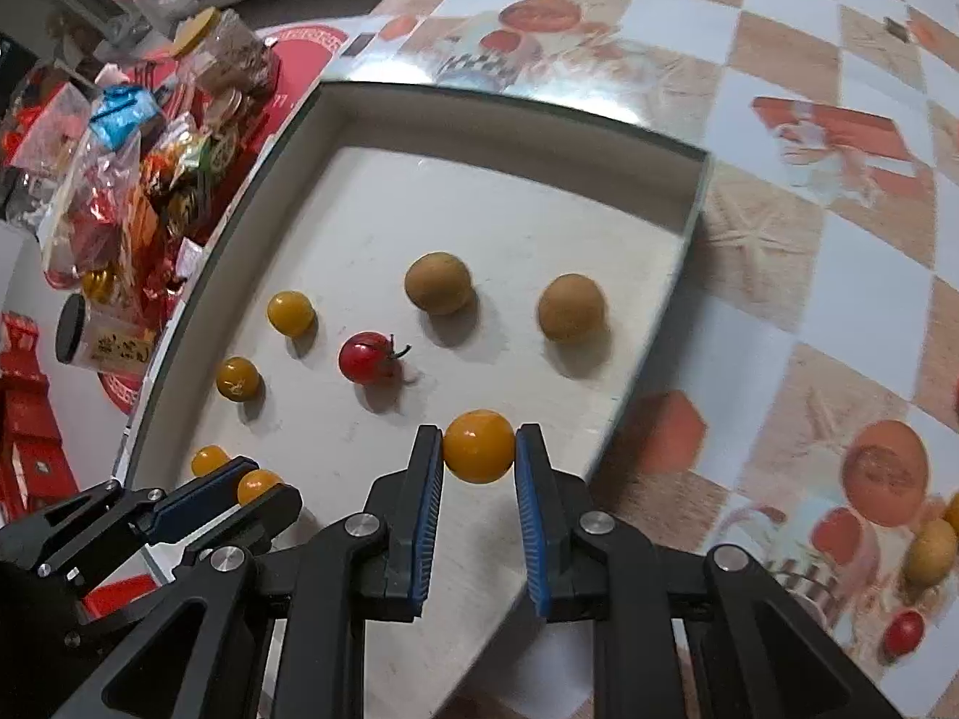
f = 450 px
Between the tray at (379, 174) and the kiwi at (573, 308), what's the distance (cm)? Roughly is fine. Approximately 13 cm.
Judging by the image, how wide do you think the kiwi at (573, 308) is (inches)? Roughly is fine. Approximately 1 in.
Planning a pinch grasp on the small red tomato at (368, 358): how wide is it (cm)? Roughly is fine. Approximately 2 cm.
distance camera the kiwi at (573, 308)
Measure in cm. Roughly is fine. Approximately 15 cm.
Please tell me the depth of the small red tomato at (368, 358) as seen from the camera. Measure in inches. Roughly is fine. Approximately 7 in.
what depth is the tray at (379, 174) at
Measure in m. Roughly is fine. Approximately 0.22 m.
